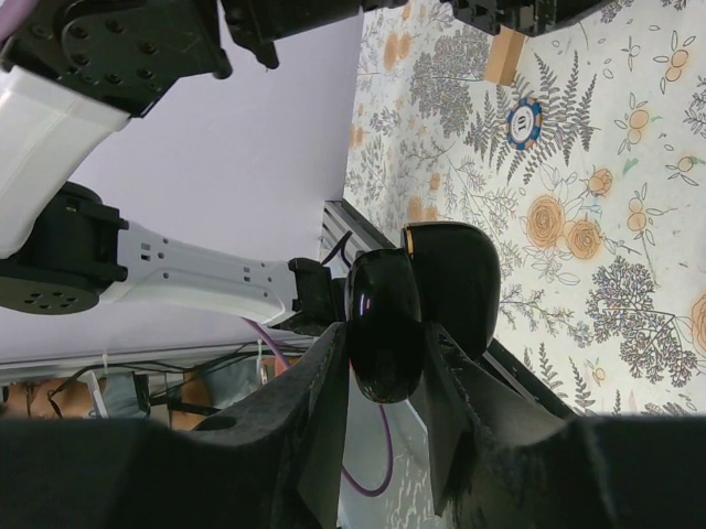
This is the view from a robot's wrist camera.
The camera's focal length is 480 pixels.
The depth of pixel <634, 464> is 30 millimetres.
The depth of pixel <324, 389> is 93 millimetres.
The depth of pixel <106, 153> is 752 millimetres.
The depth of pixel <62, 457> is 33 millimetres.
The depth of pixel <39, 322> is 833 millimetres.
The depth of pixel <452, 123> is 468 millimetres.
